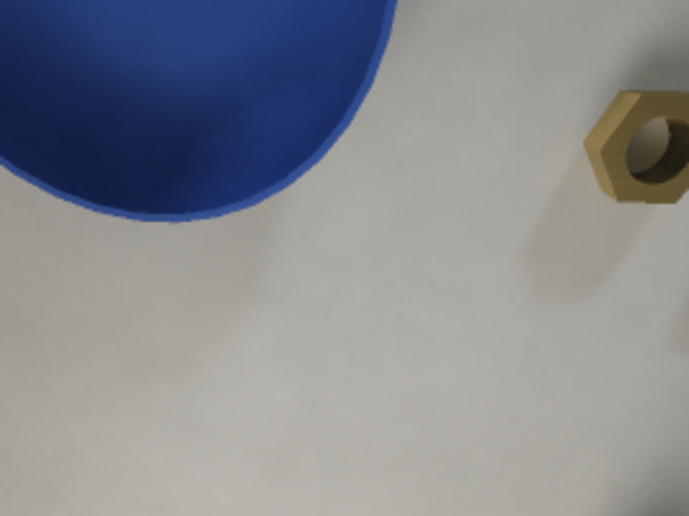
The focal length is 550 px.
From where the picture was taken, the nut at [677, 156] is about 21.5 cm away.
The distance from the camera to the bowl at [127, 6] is 22.1 cm.
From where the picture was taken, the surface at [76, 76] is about 22.6 cm away.
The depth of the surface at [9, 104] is 21.6 cm.
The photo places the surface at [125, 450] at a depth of 29.8 cm.
